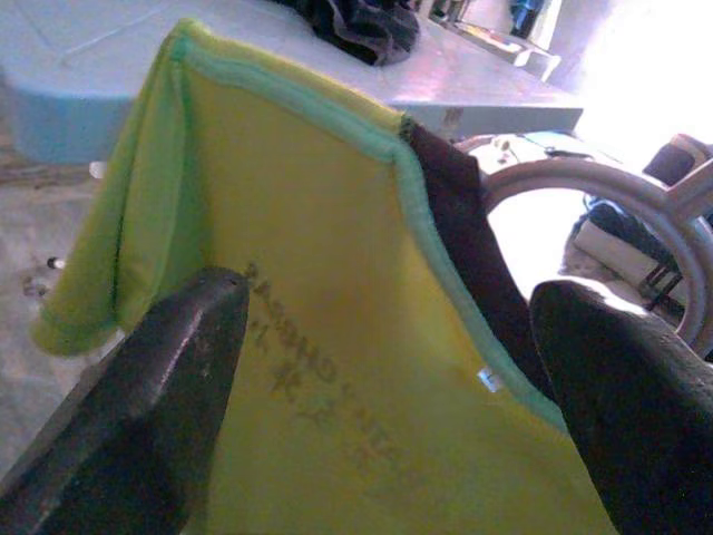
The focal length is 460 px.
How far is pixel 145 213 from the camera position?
23.0cm

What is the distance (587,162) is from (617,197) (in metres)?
0.01

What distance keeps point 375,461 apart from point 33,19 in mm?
410

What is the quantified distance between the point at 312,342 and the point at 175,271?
0.284ft

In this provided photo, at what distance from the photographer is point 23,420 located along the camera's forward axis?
2.722 ft

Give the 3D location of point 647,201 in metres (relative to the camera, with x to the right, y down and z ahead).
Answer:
(0.089, -0.021, 0.143)

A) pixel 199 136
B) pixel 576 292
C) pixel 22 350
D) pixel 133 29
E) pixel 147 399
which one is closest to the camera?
pixel 147 399

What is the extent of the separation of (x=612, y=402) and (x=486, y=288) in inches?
3.01

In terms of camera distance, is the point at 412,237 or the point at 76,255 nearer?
the point at 412,237

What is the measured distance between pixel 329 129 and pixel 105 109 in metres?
0.20

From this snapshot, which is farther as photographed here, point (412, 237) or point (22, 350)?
point (22, 350)

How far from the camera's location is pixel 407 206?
151 mm

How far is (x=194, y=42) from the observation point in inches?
7.59

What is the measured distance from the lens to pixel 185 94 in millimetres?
200

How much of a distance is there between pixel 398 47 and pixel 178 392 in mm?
619

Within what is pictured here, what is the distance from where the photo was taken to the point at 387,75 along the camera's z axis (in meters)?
0.53

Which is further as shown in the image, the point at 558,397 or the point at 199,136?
the point at 199,136

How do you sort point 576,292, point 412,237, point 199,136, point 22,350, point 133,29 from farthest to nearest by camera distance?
1. point 22,350
2. point 133,29
3. point 199,136
4. point 412,237
5. point 576,292

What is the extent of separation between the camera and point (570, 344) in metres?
0.09

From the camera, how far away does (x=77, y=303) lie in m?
0.26

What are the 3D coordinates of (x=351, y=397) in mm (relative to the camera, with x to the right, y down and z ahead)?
(-5, 60, 211)

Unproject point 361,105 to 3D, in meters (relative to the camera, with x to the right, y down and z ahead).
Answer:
(0.000, -0.056, 0.157)

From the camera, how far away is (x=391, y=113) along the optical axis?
0.15m
